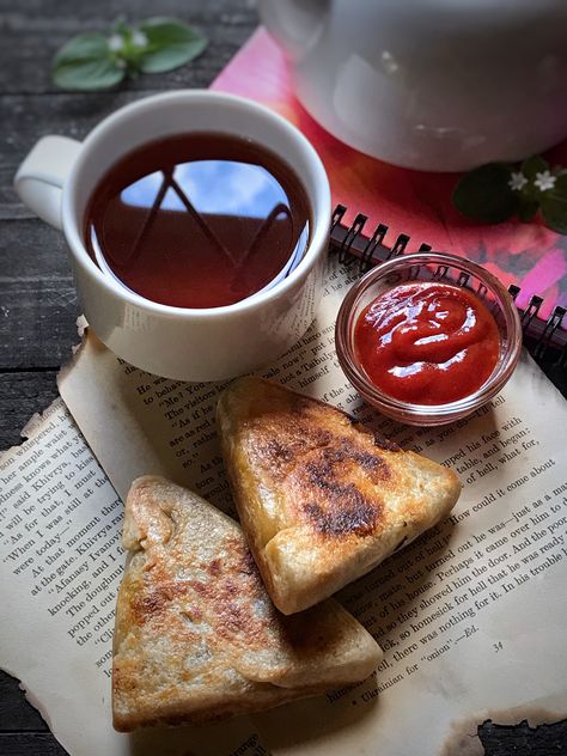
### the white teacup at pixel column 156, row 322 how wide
0.093 m

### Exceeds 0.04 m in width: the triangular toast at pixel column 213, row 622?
Yes

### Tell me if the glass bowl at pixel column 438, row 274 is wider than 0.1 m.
No

